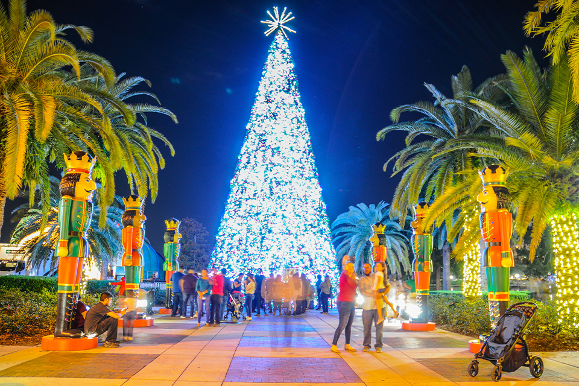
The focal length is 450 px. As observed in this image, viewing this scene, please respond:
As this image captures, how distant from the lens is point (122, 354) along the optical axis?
8.01m

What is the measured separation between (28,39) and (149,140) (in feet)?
16.2

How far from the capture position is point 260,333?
451 inches

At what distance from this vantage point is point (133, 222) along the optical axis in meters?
13.0

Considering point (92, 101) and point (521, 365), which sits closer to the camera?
point (521, 365)

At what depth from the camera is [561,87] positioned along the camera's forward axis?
36.8ft

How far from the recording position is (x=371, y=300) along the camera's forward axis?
9039 mm

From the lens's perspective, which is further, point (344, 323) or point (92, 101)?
point (92, 101)

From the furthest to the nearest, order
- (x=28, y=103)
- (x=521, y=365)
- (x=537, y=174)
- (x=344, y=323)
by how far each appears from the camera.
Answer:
(x=537, y=174) → (x=28, y=103) → (x=344, y=323) → (x=521, y=365)

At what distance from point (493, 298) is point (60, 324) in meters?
8.44

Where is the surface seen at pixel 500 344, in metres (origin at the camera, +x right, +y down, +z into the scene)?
(3.08, 2.21, 6.57)

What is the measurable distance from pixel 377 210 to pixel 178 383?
103 feet

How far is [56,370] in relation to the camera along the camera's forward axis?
663 cm

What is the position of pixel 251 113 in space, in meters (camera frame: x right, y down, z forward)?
(-1.75, -3.67, 20.91)

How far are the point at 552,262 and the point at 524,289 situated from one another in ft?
54.4

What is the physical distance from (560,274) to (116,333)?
1076 cm

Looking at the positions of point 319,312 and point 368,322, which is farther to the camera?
point 319,312

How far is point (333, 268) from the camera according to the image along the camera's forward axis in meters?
20.7

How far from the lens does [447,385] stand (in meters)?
6.11

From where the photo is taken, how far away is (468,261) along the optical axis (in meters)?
18.4

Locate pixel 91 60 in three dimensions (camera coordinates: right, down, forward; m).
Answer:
(-4.97, -3.33, 11.31)

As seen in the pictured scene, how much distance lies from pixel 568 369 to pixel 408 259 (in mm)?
28803

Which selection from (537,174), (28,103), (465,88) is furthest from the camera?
(465,88)
